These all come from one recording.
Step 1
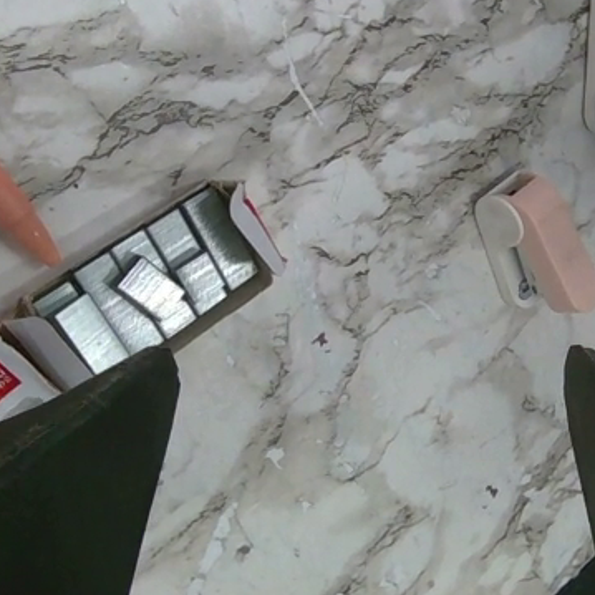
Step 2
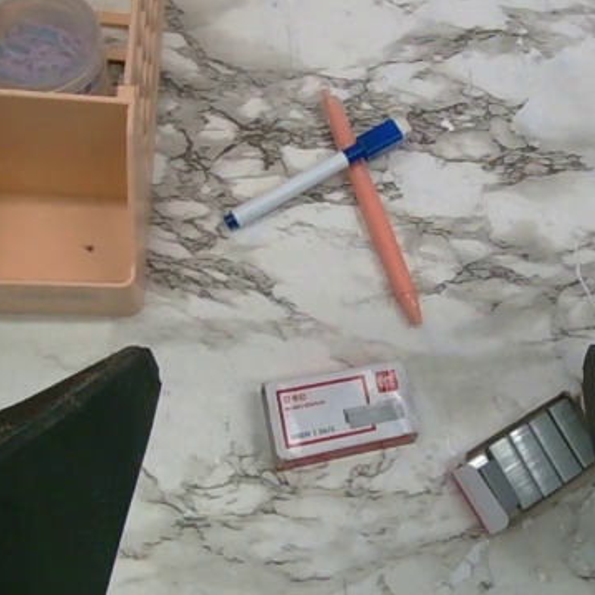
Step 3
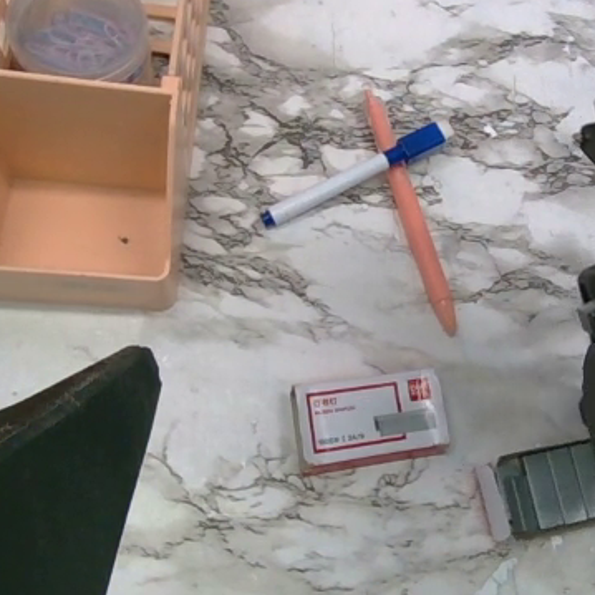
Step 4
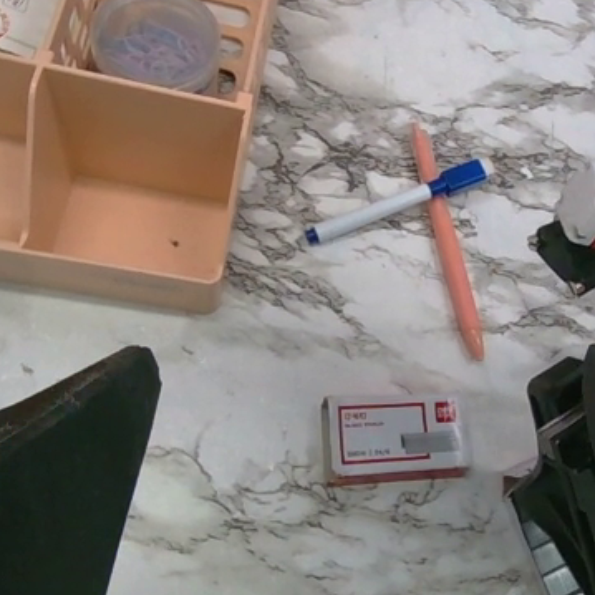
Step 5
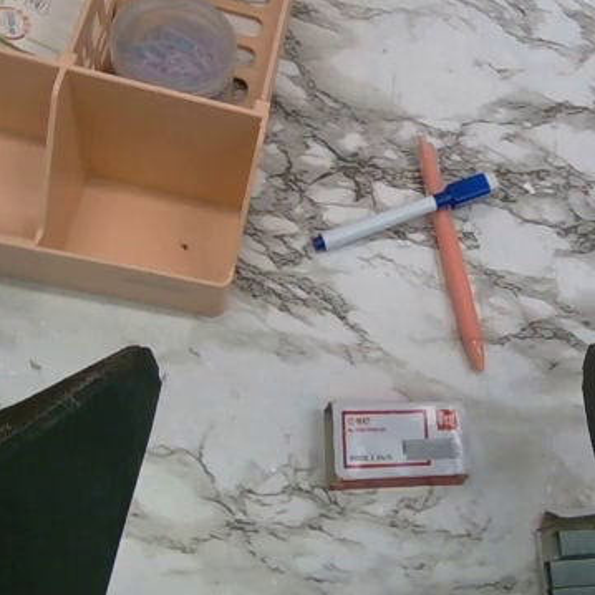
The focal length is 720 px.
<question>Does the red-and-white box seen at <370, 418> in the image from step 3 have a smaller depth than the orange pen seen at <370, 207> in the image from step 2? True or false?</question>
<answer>true</answer>
